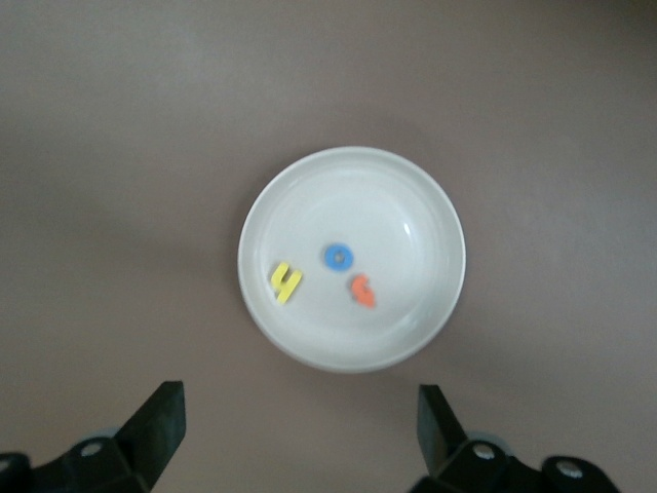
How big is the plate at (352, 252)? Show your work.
Actual size ≈ 19.8 cm
Opposite edges: (238, 259), (464, 259)
Size in the image = 464 − 238 = 226 px
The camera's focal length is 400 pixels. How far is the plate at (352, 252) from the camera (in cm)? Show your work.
Distance from the camera = focal length × actual size / size in the image = 400 × 19.8 / 226 = 35.0 cm
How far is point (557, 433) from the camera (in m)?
0.400
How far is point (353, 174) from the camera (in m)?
0.350
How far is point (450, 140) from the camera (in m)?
0.355
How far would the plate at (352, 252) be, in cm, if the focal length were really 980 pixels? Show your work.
Distance from the camera = focal length × actual size / size in the image = 980 × 19.8 / 226 = 85.9 cm
